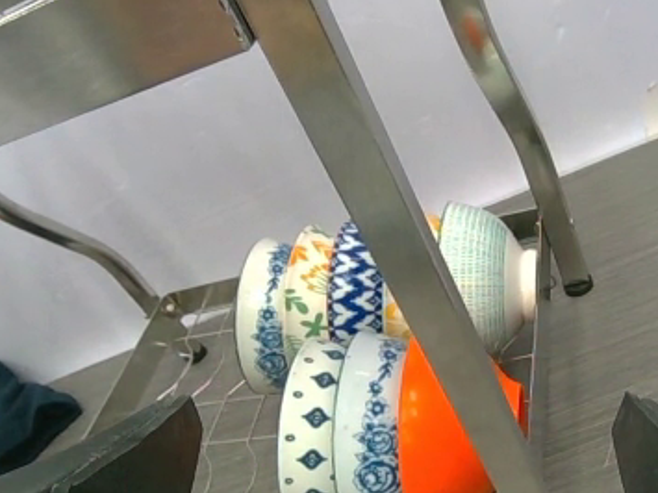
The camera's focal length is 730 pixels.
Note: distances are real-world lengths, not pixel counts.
For the log: distance between pixel 28,206 and pixel 480,125? A rough figure will do.
Roughly 0.44 m
Determine whether pixel 456,217 is located at a distance greater than 0.6 m from the camera.
No
How far away from the viewer does pixel 149,136 sit? A rough figure will do.
Roughly 0.70 m
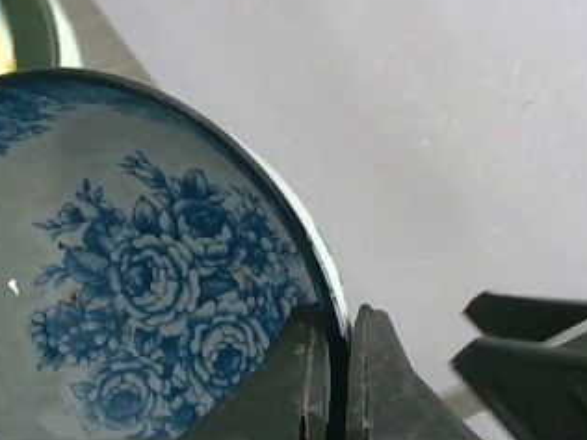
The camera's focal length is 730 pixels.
For the log: distance between pixel 90,322 and pixel 216,268? A rough figure will do.
Roughly 0.04 m
Determine whether pixel 17,394 is located at a distance greater than 0.08 m from the camera.
Yes
How far away from the viewer does pixel 528,136 sit? A rough figure will do.
Roughly 0.55 m
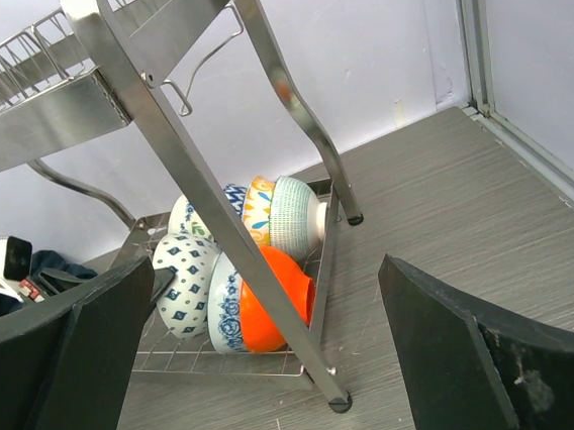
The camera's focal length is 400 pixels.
For the log: distance between pixel 11,346 and pixel 221,259? A rough figure will do.
Roughly 0.33 m
Determine whether pixel 283,413 is located at a distance greater than 0.3 m from the camera.
Yes
How far away from the viewer does pixel 221,259 sit? A rough figure will do.
Roughly 0.40 m
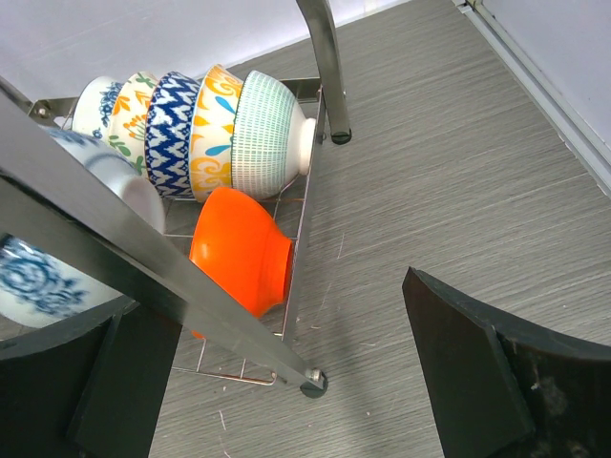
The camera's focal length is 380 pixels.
For the log: distance between pixel 487,379 and pixel 376,437? A rough figure will do.
Roughly 0.23 m
Determine whether pixel 181,100 is located at a distance greater than 0.18 m from the camera.
Yes
How far away from the viewer does pixel 566,430 sit? A rough figure will do.
Roughly 0.06 m
